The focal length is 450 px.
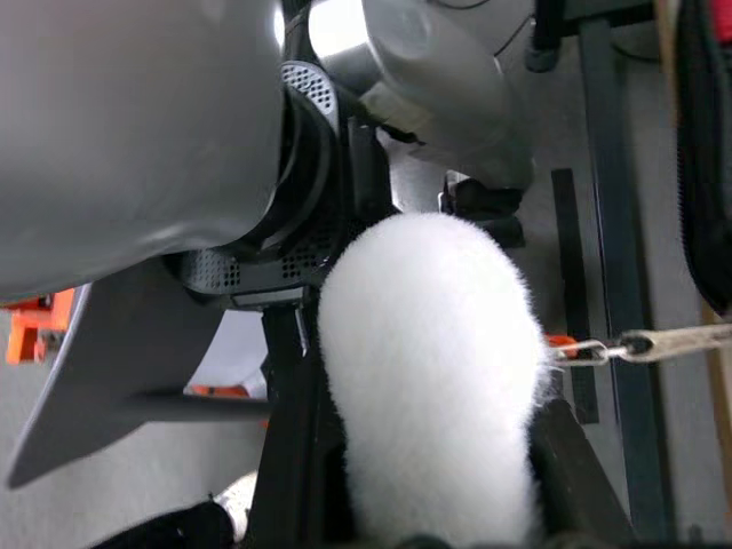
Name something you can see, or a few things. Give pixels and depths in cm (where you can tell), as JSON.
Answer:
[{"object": "white pompom", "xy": [430, 342], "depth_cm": 6.0}, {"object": "thin chain", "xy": [641, 342]}]

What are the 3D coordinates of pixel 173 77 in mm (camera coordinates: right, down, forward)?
(-44, -46, 105)

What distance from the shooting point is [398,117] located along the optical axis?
0.323 metres

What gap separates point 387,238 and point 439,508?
37 mm

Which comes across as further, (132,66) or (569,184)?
(569,184)

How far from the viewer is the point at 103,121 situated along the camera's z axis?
3.78 inches

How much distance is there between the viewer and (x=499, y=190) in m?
0.565

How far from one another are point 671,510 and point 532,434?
877mm

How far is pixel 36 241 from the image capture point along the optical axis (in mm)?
102

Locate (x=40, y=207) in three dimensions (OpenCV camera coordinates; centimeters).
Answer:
(-6.8, -1.4, 9.6)

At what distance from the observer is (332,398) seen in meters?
0.067

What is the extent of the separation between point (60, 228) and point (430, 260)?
0.089m

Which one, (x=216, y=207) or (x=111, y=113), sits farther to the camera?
(x=216, y=207)

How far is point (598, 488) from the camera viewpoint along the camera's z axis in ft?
0.201

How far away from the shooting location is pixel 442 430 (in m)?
0.058

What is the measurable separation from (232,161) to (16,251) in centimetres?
6.2

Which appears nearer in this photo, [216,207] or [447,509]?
[447,509]

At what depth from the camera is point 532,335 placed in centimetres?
6.6
